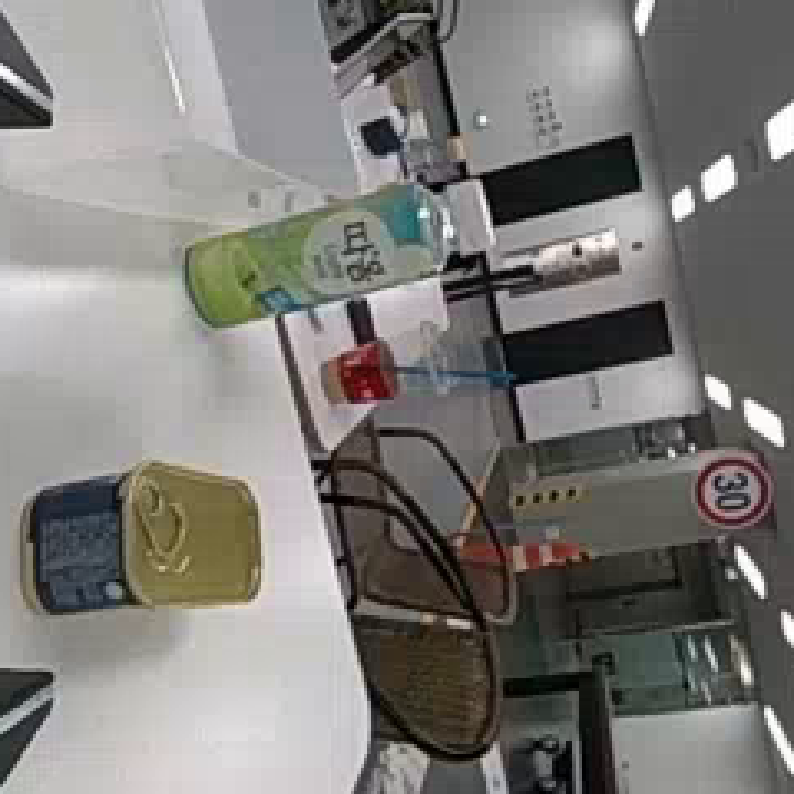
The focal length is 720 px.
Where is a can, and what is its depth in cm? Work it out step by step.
Position in the image: (143, 537)
Edge pixels: (137, 468), (144, 607)
Apparent size = √((144 - 137)² + (607 - 468)²) = 139 px
True size ≈ 5.0 cm
Distance = focal length · true size / apparent size = 720 · 5.0 / 139 = 25.9 cm
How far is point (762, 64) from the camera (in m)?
4.716
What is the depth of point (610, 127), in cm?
830.9
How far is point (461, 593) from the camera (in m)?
1.540
